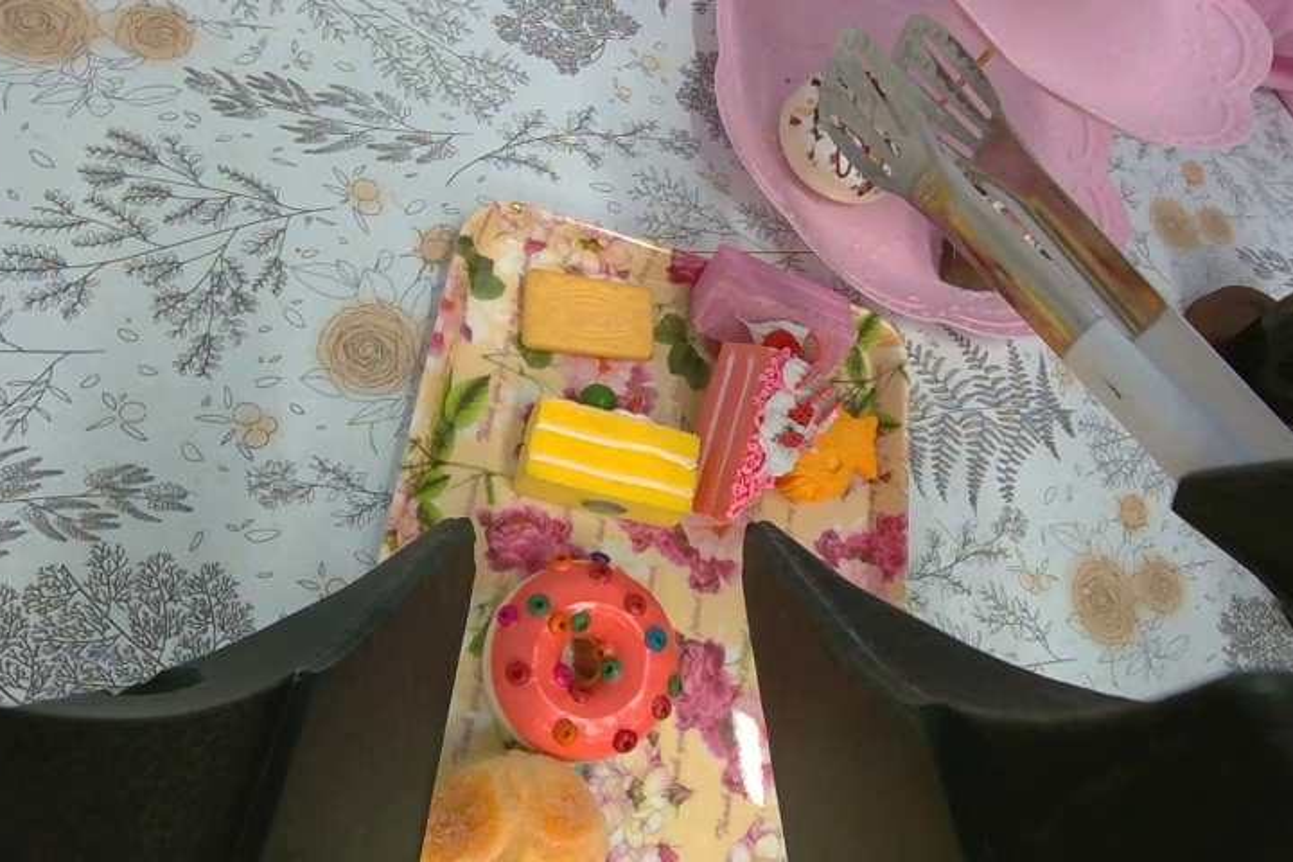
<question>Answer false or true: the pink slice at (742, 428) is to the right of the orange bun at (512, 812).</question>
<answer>true</answer>
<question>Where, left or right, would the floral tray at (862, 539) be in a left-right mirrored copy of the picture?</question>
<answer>left</answer>
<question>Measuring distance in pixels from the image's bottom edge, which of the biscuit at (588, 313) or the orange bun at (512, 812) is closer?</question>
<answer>the orange bun</answer>
